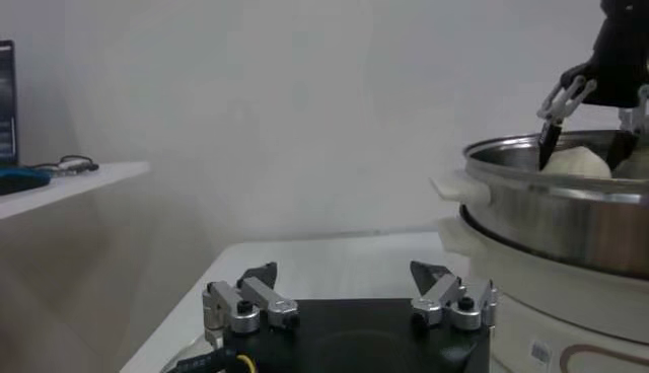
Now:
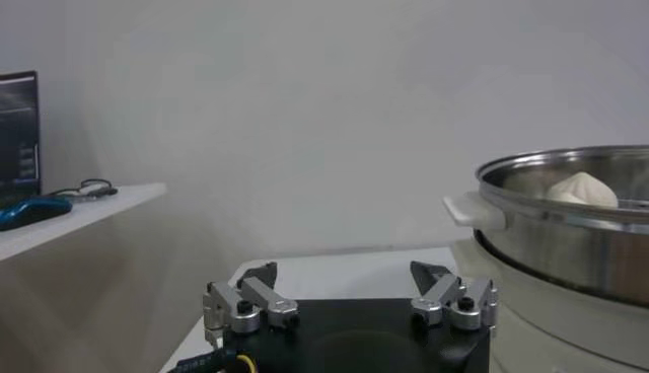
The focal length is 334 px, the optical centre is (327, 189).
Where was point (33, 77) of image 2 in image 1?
[10, 47]
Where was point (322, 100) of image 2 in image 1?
[312, 82]
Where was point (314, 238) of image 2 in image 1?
[301, 222]
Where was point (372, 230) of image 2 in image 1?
[359, 214]
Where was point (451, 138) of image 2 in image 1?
[440, 123]
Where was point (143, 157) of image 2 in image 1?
[127, 135]
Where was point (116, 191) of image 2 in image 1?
[97, 167]
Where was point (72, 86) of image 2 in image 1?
[52, 59]
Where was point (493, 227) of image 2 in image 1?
[478, 201]
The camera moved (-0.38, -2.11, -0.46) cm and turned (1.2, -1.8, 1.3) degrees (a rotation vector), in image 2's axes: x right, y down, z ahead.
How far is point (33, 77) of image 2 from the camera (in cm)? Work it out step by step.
Same point in image 1: (10, 47)
Lens distortion: small
Without the rotation = (10, 47) rotated by (-1.2, 1.8, -1.3) degrees = (29, 66)
Disparity in y = 66 − 77 = -11 px
Pixels from centre = 66 − 189 = -123 px
Depth = (focal length × move down − pixels from centre × move ahead) ÷ disparity = (334 × (-2.11) − (-123) × (-0.46)) ÷ (-11) = (-704.74 − 56.58) ÷ (-11) = -761.32 ÷ (-11) = 69.2 cm
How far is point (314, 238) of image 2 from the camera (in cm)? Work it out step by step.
Same point in image 1: (301, 222)
Lens distortion: small
Without the rotation = (301, 222) rotated by (-1.2, 1.8, -1.3) degrees = (312, 229)
Disparity in y = 229 − 238 = -9 px, too small to triangulate
Estimated depth ≈ 75.3 cm
